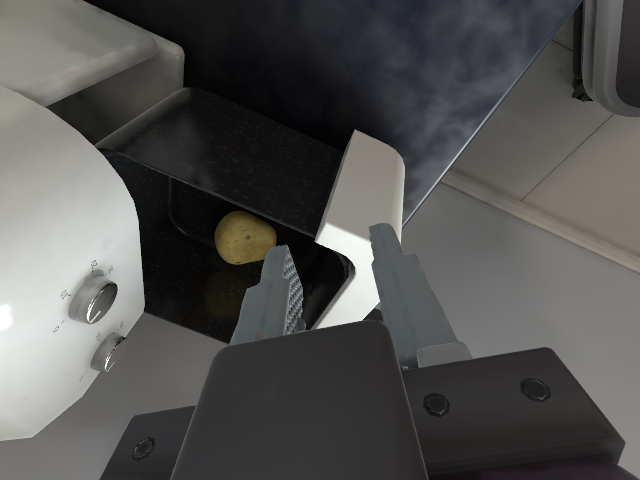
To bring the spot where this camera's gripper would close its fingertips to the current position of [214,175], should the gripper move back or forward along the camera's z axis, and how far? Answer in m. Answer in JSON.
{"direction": "forward", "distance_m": 0.081}

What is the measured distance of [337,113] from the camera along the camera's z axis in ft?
1.091

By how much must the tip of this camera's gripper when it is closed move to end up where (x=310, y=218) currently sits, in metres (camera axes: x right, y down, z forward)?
(-0.014, -0.025, 0.087)

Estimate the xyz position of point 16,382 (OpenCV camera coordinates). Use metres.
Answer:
(-0.184, 0.087, 0.198)

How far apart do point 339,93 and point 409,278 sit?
26.1 centimetres

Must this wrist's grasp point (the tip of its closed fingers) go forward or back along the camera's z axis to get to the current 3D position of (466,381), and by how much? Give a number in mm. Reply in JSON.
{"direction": "back", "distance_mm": 94}

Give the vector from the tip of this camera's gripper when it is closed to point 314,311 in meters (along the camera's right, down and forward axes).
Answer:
(-0.012, 0.065, 0.181)

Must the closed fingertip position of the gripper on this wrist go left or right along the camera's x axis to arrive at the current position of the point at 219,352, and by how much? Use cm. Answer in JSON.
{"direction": "left", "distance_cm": 2.4}

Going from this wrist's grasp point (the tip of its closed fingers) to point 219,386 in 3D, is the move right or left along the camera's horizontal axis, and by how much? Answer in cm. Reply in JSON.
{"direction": "left", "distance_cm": 2.2}

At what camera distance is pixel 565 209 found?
1161 millimetres

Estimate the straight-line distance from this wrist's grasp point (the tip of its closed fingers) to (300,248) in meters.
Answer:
0.277

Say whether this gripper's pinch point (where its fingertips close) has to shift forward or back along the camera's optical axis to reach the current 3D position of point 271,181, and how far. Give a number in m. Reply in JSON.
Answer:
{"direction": "forward", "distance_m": 0.099}

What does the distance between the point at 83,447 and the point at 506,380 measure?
1.598 feet

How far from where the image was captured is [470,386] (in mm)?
63

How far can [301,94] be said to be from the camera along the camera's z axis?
0.327 meters

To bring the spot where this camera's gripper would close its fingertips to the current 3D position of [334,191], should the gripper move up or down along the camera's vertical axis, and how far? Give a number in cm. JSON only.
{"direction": "up", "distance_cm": 4.5}

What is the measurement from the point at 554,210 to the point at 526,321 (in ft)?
1.972

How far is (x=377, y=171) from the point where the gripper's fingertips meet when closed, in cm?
14.1

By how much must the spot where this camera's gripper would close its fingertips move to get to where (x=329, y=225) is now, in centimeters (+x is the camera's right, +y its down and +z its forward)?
(0.0, -1.9, 5.5)

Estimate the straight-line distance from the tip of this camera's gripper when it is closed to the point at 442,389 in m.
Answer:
0.098
